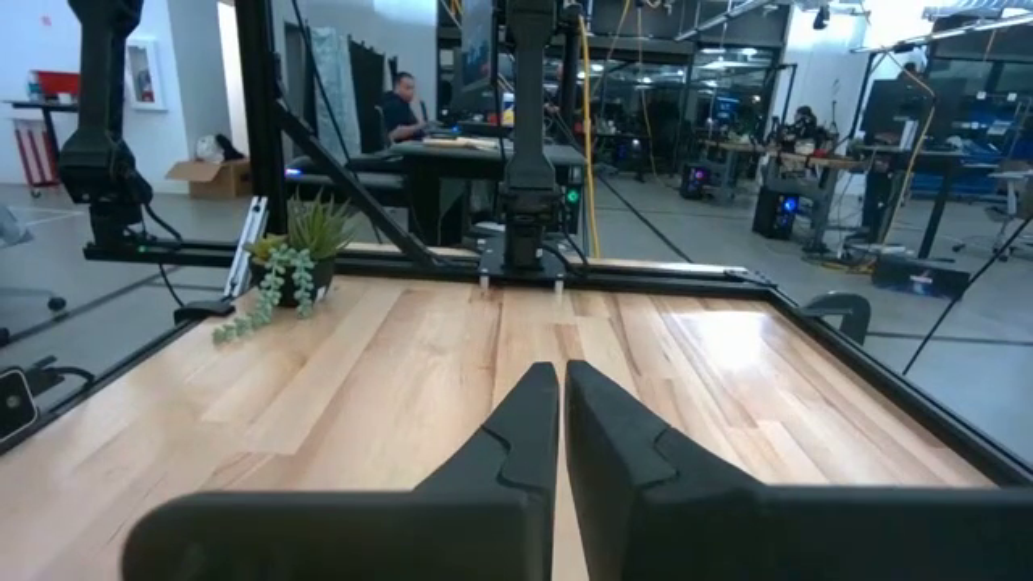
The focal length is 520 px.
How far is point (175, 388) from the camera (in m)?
0.450
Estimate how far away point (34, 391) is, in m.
0.384
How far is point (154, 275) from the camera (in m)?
3.234
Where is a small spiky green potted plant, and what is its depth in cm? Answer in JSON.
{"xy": [292, 259], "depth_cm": 59.8}
